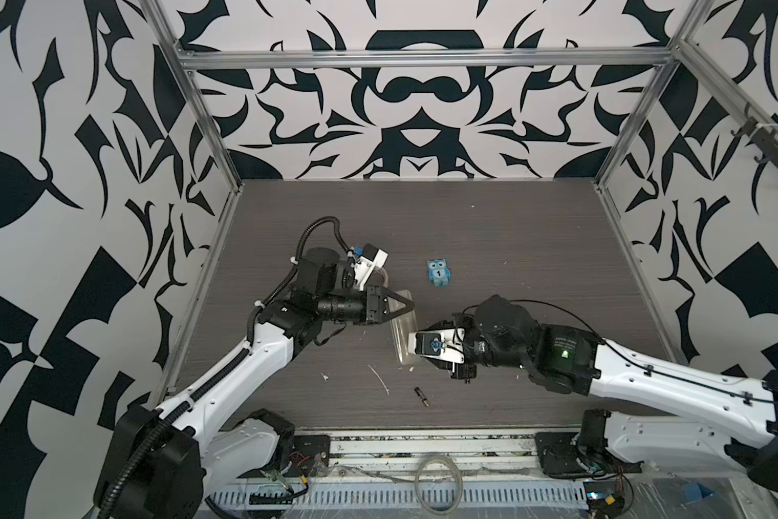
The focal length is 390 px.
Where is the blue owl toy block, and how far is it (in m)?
(438, 270), 1.004 m
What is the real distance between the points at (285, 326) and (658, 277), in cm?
96.1
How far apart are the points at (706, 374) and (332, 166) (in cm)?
102.4
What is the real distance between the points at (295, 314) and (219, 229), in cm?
71.0
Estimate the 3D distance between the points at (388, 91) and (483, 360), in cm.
74.1
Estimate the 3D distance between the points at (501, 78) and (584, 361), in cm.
74.3
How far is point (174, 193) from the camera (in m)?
0.967
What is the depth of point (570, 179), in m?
1.257
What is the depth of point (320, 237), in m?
0.622
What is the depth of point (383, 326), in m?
0.687
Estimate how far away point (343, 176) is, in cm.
125.6
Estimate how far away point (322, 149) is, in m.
1.178
